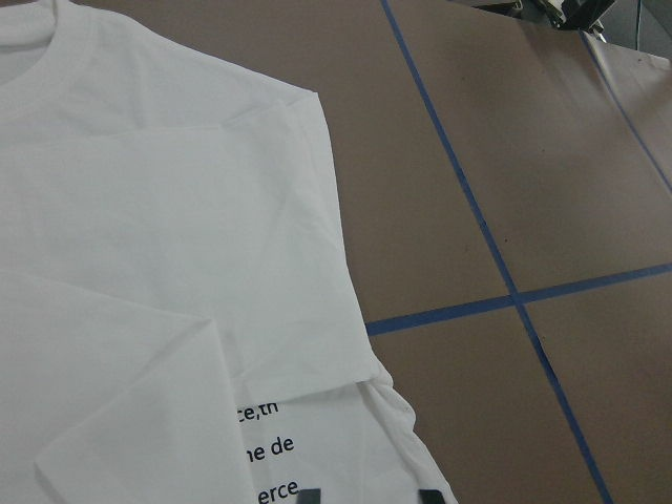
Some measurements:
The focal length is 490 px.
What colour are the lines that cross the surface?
The lines are blue.
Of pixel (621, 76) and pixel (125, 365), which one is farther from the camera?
pixel (621, 76)
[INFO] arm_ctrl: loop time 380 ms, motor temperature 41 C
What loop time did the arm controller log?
The logged loop time was 380 ms.
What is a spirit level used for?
A spirit level is used to check whether a surface is perfectly horizontal or vertical.
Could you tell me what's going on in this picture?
A white shirt with some black printed lettering lies partly folded on a brown surface marked with blue lines, with the dark tips of a gripper just showing at the bottom edge.
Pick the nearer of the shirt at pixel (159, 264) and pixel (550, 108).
the shirt at pixel (159, 264)
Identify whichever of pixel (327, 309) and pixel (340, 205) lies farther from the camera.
pixel (340, 205)
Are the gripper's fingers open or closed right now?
They look open.
